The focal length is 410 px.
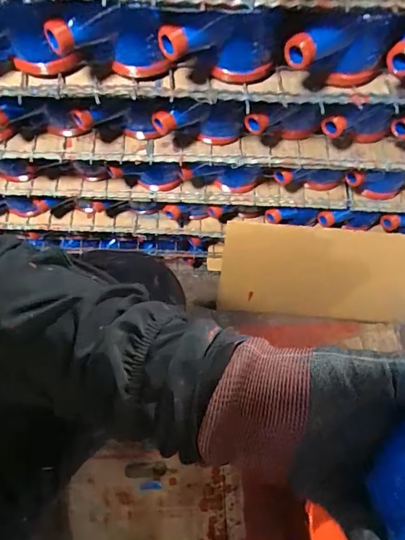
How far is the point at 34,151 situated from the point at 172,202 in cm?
19.6

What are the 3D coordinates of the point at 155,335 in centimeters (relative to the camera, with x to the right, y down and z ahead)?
(-2.6, 3.9, 23.1)

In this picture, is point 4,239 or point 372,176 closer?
point 4,239

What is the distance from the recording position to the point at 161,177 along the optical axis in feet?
1.91

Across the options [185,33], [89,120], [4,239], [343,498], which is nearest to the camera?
[343,498]

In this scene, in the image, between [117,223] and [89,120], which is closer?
[89,120]

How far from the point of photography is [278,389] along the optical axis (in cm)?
19.6

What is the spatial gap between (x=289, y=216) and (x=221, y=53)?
302 mm

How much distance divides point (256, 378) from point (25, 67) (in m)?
0.38

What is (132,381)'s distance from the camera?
0.22 m

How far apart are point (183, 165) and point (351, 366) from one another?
39.4 centimetres

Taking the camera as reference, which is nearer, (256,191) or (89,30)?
(89,30)

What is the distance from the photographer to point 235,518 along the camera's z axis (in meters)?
0.66

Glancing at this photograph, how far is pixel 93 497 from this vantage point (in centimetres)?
67.8

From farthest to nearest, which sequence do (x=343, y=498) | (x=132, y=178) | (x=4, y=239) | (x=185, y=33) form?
1. (x=132, y=178)
2. (x=185, y=33)
3. (x=4, y=239)
4. (x=343, y=498)

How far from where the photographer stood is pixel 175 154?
1.685 feet

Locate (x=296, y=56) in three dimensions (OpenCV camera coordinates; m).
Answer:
(0.080, -0.179, 0.368)

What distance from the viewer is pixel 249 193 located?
608mm

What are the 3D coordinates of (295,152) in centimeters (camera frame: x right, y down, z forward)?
(11.4, -13.9, 51.5)

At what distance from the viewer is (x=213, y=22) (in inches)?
14.16

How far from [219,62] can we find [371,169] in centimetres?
23.1

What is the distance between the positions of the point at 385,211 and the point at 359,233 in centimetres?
5.1

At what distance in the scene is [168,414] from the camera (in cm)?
21.5
